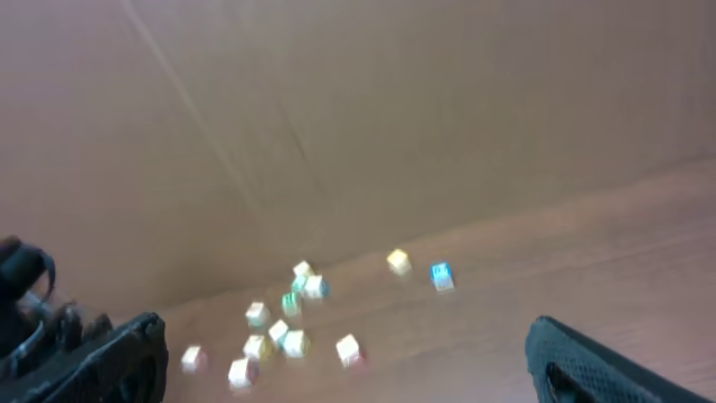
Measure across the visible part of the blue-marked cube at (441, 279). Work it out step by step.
Physical size ≈ 4.6 cm
Opposite edges: (439, 262), (443, 290)
Apparent size = sqrt((443 - 439)^2 + (290 - 262)^2) = 28 px
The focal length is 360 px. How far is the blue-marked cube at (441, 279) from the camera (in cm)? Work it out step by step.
Depth = focal length * physical size / apparent size = 360 * 4.6 / 28 = 59.1 cm
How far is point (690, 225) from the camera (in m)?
0.522
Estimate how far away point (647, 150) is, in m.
0.620
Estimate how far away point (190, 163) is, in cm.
66.7
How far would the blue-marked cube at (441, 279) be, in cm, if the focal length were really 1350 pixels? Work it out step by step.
Depth = focal length * physical size / apparent size = 1350 * 4.6 / 28 = 221.8 cm
